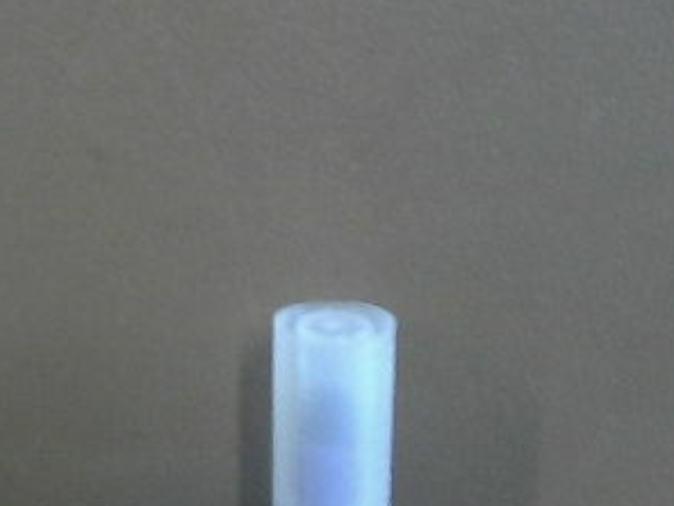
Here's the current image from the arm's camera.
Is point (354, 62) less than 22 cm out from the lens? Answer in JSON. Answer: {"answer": true}
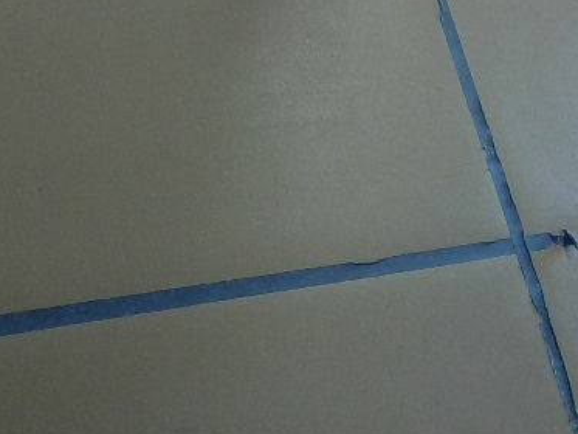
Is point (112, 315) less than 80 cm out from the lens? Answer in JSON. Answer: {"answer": true}
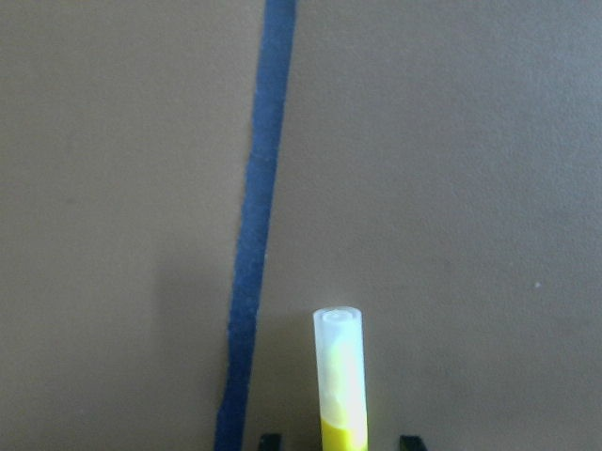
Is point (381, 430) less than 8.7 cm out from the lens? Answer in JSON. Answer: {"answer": false}
